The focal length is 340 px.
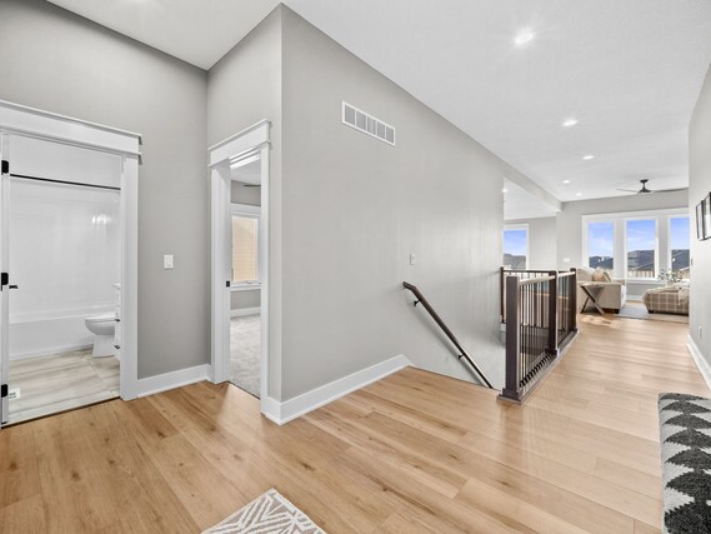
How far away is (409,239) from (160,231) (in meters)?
2.40

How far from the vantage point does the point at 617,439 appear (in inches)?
83.8

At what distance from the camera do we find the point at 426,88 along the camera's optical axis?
3588 mm

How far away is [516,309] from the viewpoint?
269 cm

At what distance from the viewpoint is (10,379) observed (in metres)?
3.08

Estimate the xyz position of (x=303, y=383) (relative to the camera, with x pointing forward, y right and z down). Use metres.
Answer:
(2.48, -0.39, 0.86)

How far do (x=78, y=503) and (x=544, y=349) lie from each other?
15.0ft

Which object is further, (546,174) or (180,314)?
(546,174)

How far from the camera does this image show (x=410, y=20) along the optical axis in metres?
2.54

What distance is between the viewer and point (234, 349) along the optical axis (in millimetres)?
4338

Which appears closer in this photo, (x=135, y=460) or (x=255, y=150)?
(x=135, y=460)

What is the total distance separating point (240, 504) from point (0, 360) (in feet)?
6.32

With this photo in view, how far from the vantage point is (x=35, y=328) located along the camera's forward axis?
397cm

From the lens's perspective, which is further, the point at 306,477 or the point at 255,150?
the point at 255,150

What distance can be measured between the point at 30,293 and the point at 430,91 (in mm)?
5472

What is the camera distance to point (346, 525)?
4.74ft

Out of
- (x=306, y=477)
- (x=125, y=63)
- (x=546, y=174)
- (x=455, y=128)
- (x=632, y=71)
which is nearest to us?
(x=306, y=477)

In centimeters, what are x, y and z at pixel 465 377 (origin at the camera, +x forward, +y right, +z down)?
(483, 156, 157)

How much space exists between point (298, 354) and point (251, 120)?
185 centimetres

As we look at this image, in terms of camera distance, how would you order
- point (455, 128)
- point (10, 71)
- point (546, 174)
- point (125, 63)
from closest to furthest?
point (10, 71) < point (125, 63) < point (455, 128) < point (546, 174)

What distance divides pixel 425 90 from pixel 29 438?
14.4ft

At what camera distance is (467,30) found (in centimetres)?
266

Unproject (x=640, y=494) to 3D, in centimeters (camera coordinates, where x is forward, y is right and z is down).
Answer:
(163, 134, 108)
